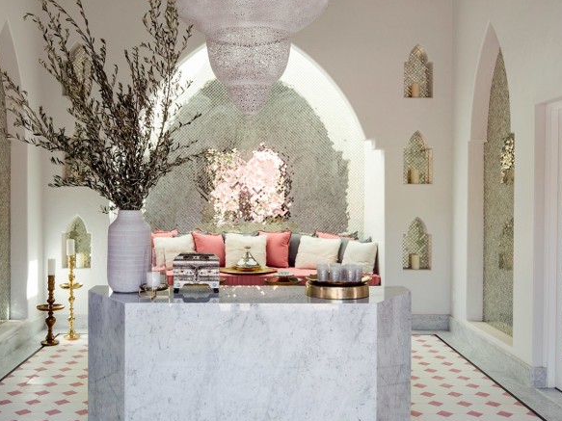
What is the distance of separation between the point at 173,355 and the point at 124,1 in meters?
4.85

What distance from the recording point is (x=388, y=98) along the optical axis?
751cm

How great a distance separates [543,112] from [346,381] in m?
2.83

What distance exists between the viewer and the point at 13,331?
6.23 meters

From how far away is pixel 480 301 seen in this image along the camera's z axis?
6949 mm

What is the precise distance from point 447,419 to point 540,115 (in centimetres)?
235

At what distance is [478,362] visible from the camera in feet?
20.1

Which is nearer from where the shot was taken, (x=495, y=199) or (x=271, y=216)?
(x=495, y=199)

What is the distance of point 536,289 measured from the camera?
17.5 feet

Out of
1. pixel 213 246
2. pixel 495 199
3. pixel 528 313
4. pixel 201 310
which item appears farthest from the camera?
pixel 213 246

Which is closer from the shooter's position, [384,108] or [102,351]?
[102,351]

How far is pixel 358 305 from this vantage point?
3.66 meters

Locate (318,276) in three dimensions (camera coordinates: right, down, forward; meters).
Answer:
(0.21, 0.36, 3.93)

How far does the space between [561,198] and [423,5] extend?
10.3ft

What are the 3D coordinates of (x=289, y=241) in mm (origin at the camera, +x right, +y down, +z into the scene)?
(99, 363, 8309)

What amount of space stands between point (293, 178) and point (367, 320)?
5.15 m

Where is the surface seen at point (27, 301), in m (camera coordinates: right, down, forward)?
(-2.47, 0.88, 6.73)

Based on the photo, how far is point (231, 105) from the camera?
28.2 feet

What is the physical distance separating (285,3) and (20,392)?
335 cm

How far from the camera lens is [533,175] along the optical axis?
17.6ft

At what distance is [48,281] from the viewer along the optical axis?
649 cm

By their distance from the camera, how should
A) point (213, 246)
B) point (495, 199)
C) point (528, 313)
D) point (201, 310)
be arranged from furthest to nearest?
point (213, 246)
point (495, 199)
point (528, 313)
point (201, 310)

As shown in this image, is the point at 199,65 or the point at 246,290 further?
the point at 199,65
